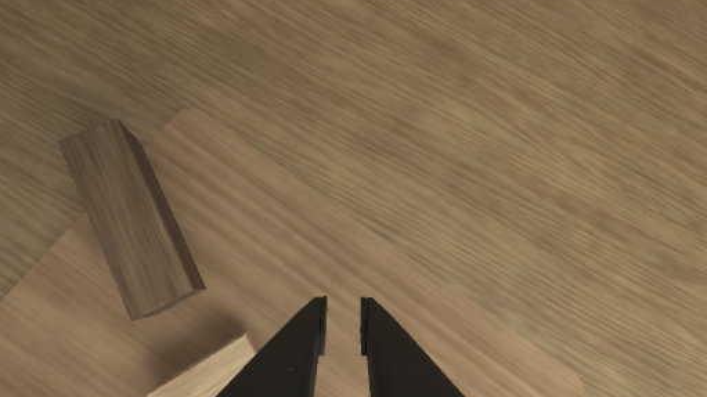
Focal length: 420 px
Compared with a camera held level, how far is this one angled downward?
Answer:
75 degrees
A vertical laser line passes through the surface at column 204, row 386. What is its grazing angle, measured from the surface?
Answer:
90 degrees
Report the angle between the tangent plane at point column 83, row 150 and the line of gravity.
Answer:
90 degrees
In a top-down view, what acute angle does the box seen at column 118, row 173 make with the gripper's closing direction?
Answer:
61 degrees
